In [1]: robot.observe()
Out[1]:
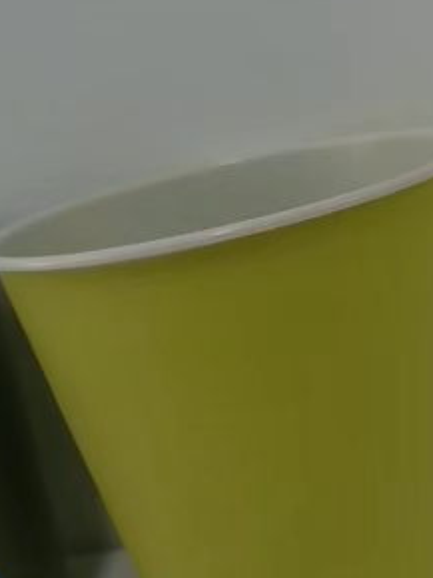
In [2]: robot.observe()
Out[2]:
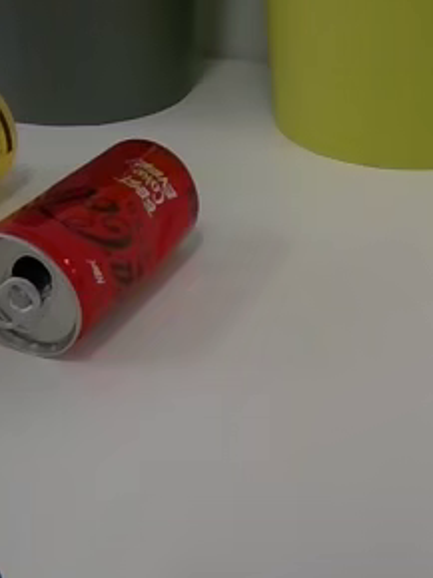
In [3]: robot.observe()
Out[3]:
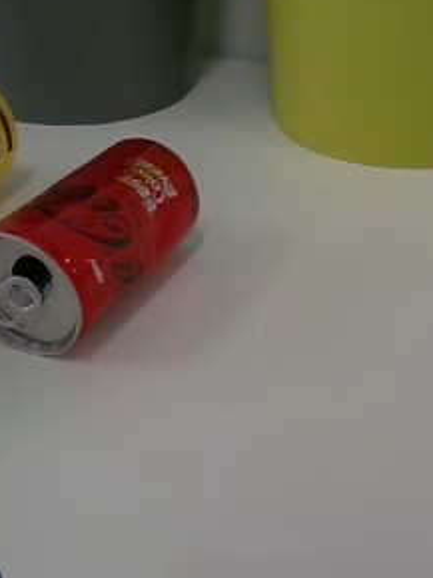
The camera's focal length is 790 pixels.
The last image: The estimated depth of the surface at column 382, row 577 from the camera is 0.22 metres.
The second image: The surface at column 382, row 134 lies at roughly 0.45 metres from the camera.
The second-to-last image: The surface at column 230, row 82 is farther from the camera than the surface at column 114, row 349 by 0.28 metres.
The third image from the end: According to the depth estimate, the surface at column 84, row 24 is 0.43 metres from the camera.
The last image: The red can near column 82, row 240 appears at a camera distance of 0.30 metres.
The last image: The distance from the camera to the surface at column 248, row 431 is 0.28 metres.
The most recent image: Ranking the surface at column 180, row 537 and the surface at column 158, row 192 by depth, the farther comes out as the surface at column 158, row 192.
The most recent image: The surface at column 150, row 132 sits 0.51 metres from the camera.
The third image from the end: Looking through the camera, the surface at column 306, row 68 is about 0.41 metres away.
